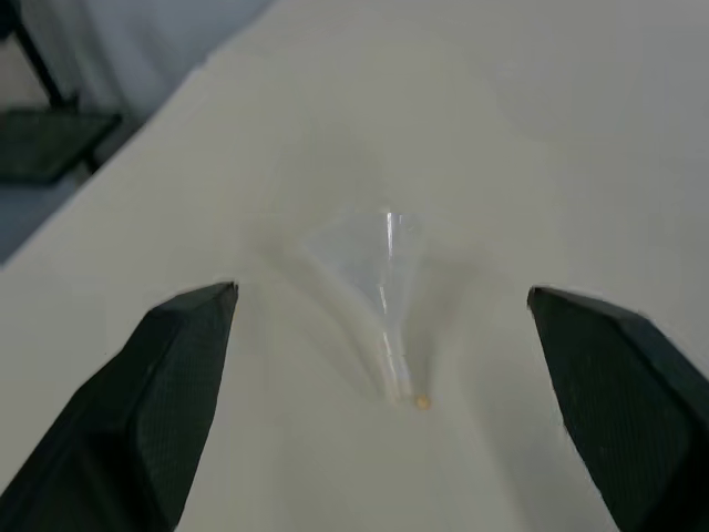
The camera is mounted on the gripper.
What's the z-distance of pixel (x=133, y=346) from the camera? ~2.6 inches
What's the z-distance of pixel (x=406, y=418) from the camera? ~5.8 inches
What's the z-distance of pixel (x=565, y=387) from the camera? ~3.4 inches
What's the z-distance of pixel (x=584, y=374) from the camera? ~3.1 inches
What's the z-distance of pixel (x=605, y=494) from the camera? ~2.8 inches
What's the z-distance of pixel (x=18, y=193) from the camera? ~31.7 inches
